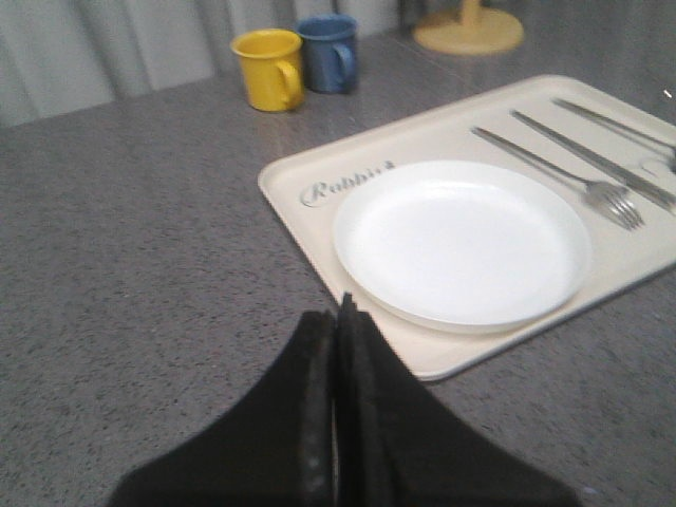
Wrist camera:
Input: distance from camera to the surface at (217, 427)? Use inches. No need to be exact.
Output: The surface at (217, 427) appears at a camera distance of 3 inches.
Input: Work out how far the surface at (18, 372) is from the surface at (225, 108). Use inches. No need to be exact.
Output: As the crow flies, the surface at (18, 372) to the surface at (225, 108) is 15 inches.
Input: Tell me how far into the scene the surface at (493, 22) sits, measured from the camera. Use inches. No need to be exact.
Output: The camera sees the surface at (493, 22) at a depth of 29 inches.
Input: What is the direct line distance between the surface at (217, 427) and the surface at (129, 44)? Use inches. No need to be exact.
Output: The Euclidean distance from the surface at (217, 427) to the surface at (129, 44) measures 26 inches.
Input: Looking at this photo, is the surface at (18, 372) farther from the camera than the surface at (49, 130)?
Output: No.
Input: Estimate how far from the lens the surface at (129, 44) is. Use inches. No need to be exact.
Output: By my estimate, the surface at (129, 44) is 25 inches from the camera.
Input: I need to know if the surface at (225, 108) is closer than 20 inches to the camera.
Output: No.
